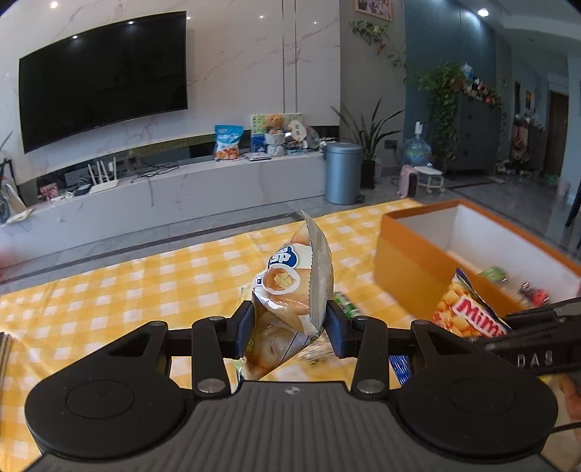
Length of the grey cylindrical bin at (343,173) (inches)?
16.9in

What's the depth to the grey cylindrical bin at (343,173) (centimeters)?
172.1cm

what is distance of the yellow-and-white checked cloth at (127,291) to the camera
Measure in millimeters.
407mm

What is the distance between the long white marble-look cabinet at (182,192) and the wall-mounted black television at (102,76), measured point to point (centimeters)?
95.7cm

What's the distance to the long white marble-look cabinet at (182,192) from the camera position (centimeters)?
153.9cm

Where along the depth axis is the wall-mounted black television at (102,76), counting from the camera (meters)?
1.102m

